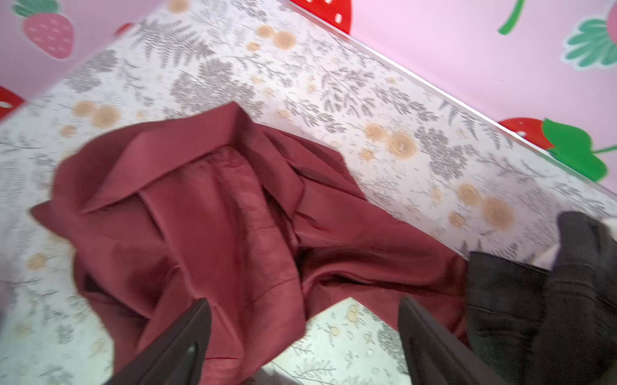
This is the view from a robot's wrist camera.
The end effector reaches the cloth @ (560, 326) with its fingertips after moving 0.19 meters right, 0.07 meters down and 0.03 meters forward.
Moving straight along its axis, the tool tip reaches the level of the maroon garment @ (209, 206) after 0.09 meters.
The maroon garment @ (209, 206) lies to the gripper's left.
